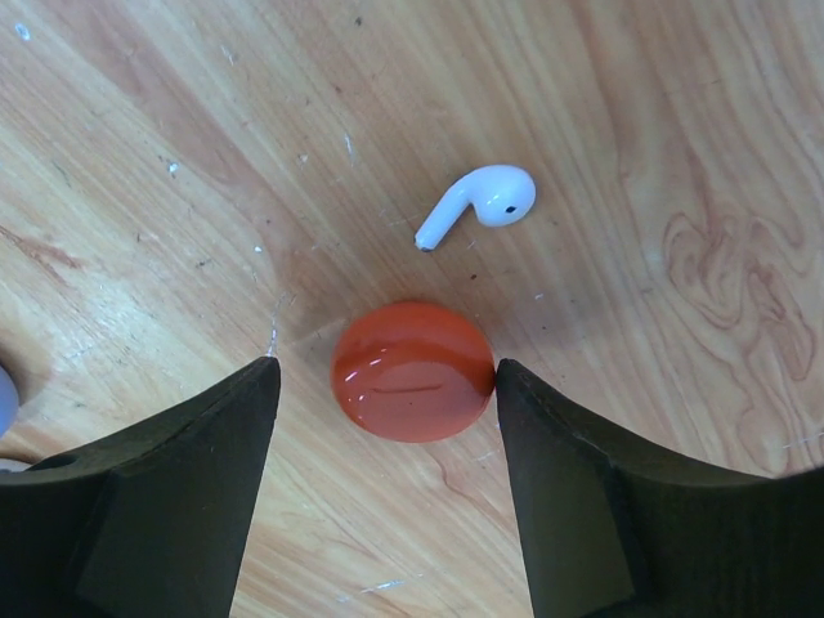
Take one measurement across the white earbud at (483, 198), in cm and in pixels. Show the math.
True size ≈ 2.8 cm
Opposite edges: (426, 219), (533, 182)
Size in the image = √((533 - 426)² + (219 - 182)²) = 113 px
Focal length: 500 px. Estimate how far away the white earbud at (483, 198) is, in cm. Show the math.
Depth = focal length × true size / size in the image = 500 × 2.8 / 113 = 12.4 cm
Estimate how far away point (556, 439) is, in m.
0.092
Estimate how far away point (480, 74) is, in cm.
11.2
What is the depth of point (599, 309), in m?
0.149
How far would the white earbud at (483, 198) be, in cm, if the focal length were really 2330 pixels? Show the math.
Depth = focal length × true size / size in the image = 2330 × 2.8 / 113 = 57.7 cm
